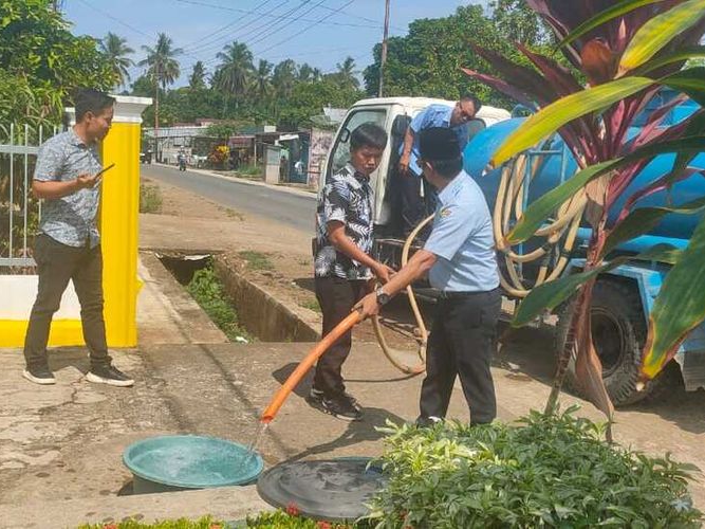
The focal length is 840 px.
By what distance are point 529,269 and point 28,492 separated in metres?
5.01

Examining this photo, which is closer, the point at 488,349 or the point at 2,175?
the point at 488,349

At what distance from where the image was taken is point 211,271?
12476mm

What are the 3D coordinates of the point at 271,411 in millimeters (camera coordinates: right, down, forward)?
(-332, 596, 3407)

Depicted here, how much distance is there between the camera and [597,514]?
235 cm

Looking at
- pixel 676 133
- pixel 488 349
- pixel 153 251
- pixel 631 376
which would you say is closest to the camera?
pixel 676 133

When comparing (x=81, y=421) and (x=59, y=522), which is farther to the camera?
(x=81, y=421)

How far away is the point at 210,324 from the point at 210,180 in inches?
1554

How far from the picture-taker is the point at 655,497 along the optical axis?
2399 millimetres

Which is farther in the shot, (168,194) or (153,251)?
(168,194)

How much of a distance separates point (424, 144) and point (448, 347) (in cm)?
102

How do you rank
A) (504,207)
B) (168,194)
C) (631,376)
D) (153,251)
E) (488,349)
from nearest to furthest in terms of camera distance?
(488,349), (631,376), (504,207), (153,251), (168,194)

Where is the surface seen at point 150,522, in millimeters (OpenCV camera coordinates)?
(-717, 914, 2964)

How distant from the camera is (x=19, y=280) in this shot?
20.7 feet

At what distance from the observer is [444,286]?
4133 mm

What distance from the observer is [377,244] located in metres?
8.44

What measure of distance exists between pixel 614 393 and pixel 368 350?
6.97ft

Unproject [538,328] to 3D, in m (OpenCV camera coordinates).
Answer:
(1.70, 0.59, 7.70)

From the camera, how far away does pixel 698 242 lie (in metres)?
1.49

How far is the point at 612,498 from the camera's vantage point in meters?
2.38

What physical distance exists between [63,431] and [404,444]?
2.54 m

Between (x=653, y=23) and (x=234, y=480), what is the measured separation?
8.41 feet

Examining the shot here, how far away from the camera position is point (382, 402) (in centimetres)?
565
